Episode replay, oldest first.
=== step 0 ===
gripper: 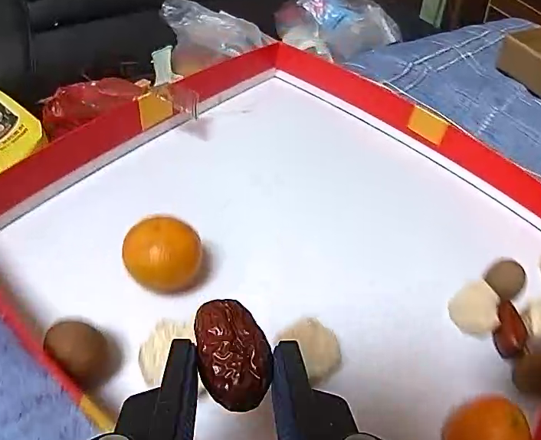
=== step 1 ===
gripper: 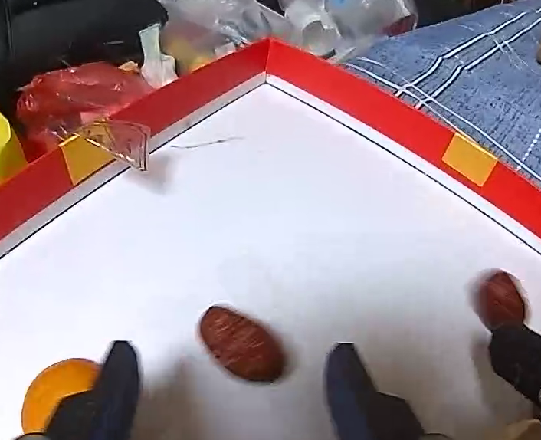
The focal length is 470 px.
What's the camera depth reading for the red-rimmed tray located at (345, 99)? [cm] 24
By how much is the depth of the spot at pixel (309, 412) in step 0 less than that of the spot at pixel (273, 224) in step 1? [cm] 11
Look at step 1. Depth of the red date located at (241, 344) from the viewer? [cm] 15
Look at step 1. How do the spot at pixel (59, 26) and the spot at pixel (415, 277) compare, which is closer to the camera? spot at pixel (415, 277)
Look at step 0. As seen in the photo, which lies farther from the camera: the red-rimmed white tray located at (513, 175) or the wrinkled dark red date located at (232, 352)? red-rimmed white tray
